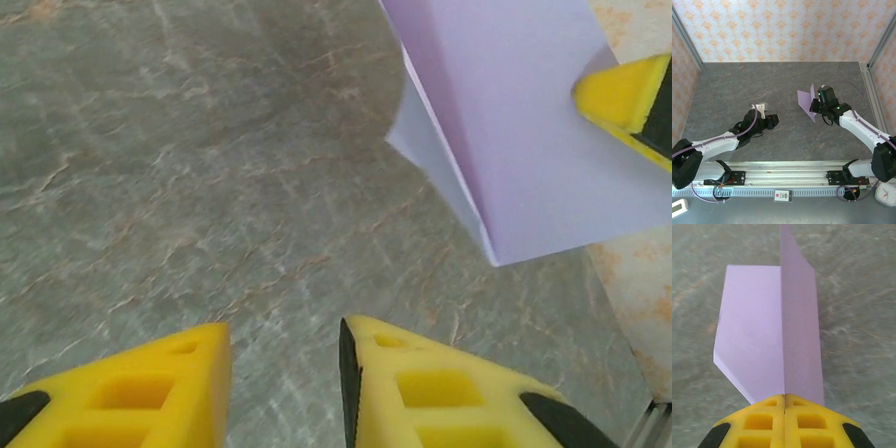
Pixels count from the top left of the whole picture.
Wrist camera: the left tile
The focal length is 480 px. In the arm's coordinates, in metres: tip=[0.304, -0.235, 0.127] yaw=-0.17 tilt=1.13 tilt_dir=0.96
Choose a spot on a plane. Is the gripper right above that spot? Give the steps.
Plane: pixel (503, 93)
Spot straight below the gripper: (79, 381)
Error right in the picture ≈ 0.143 m
Error up in the picture ≈ 0.131 m
Picture right, in the arm's axes = (cos(yaw), sin(yaw)) = (cos(-0.17), sin(-0.17)) = (0.986, -0.169)
Picture up, in the arm's axes = (-sin(yaw), cos(yaw)) = (0.169, 0.986)
Move = error right × picture right + error up × picture up = 0.143 × (0.986, -0.169) + 0.131 × (0.169, 0.986) = (0.163, 0.105) m
Target = tip + move = (0.304, -0.235) + (0.163, 0.105) = (0.467, -0.130) m
Length of the move = √(0.163² + 0.105²) = 0.194 m
Lined up (within 0.02 m)? 0.194 ≥ 0.02, so no
